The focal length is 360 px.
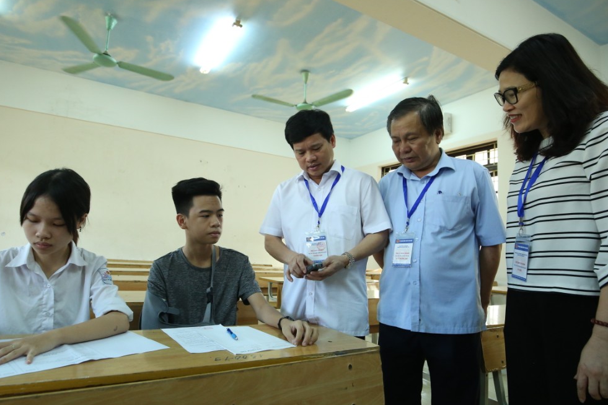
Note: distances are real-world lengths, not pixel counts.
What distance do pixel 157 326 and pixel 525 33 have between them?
164 inches

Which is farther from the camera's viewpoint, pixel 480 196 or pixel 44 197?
pixel 480 196

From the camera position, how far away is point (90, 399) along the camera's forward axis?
646mm

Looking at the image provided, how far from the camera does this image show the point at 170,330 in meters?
1.11

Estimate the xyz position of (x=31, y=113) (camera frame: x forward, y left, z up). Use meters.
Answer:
(5.40, 4.19, 1.37)

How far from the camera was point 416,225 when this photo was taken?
1.39 metres

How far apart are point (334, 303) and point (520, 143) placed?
803 mm

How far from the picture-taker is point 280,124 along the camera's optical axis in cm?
784

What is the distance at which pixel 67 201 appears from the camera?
1069mm

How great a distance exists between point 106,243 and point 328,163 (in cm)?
545

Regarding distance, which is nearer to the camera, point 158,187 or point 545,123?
point 545,123

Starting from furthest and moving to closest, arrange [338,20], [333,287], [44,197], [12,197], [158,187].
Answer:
[158,187], [12,197], [338,20], [333,287], [44,197]

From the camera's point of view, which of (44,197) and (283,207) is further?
(283,207)

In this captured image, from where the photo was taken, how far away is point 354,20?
4.20 meters

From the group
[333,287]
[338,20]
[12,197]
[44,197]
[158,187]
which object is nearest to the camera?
[44,197]

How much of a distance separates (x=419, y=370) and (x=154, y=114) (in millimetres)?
6338

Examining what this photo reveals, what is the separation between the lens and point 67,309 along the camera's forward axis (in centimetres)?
112

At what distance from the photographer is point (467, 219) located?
139 cm

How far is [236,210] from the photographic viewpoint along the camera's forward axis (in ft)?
23.3

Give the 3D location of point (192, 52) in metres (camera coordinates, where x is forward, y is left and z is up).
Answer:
(4.92, 1.52, 2.02)

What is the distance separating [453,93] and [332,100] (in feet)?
7.49

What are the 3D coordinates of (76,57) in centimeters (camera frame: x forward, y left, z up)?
(516, 330, 210)

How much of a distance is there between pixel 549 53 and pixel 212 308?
1.34 meters
